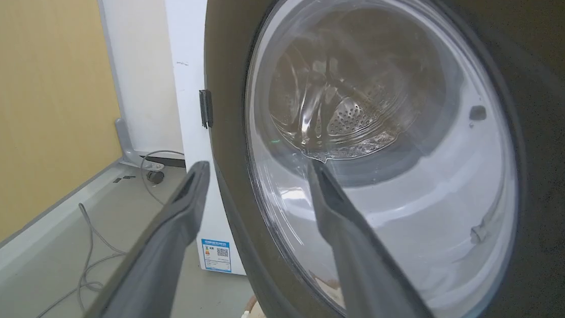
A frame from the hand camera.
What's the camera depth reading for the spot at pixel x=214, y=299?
About 594 millimeters from the camera.
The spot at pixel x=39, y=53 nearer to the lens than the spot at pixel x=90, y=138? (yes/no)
yes
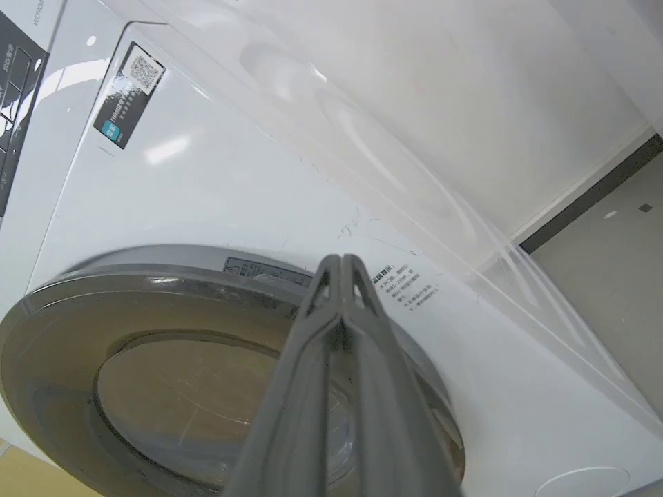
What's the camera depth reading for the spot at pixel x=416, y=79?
About 639 millimeters from the camera.
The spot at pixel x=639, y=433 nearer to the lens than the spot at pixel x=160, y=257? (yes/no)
no
